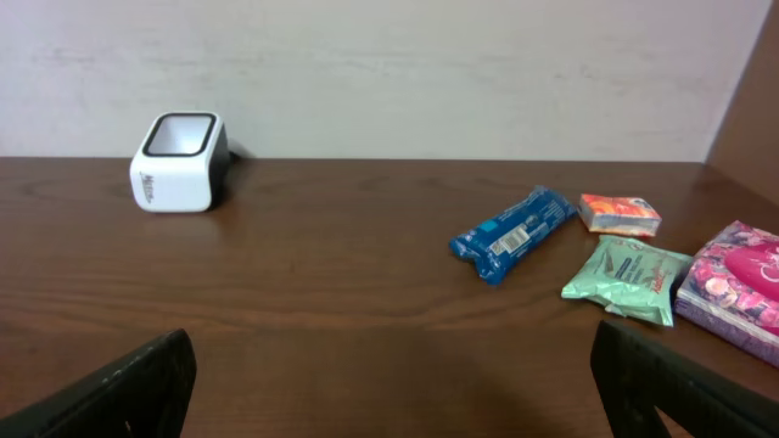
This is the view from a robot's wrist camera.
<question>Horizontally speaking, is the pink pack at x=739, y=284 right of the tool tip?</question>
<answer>yes</answer>
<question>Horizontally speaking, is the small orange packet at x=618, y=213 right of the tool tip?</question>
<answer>yes</answer>
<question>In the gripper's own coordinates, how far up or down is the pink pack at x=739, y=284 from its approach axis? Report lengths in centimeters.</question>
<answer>The TCP, moving up or down in the gripper frame to center on the pink pack at x=739, y=284, needs to go 10.5 cm down.</answer>
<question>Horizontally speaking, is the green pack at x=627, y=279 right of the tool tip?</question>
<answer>yes</answer>
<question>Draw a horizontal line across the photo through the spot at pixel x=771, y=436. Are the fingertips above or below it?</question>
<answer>In the photo, the fingertips are above the spot at pixel x=771, y=436.</answer>
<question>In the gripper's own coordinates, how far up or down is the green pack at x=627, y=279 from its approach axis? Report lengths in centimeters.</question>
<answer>The up/down offset of the green pack at x=627, y=279 from the tool axis, in the end effector's frame, is 11.5 cm down.</answer>
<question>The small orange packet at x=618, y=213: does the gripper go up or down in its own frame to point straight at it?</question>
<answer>In the tool frame, pointing straight at the small orange packet at x=618, y=213 requires the gripper to move down.</answer>
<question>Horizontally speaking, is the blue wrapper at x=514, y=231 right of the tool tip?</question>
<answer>yes</answer>
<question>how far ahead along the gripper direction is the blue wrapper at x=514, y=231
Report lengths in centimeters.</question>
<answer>Along the tool axis, the blue wrapper at x=514, y=231 sits beyond the tool tip by 27.7 cm.</answer>
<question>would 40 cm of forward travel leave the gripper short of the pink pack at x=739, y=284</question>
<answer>no</answer>
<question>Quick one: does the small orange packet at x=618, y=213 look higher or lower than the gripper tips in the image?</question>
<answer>The small orange packet at x=618, y=213 is higher in the image.</answer>
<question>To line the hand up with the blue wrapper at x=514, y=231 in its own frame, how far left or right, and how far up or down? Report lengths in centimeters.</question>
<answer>The alignment correction needed for the blue wrapper at x=514, y=231 in the gripper frame is 12.4 cm to the right and 10.3 cm down.</answer>
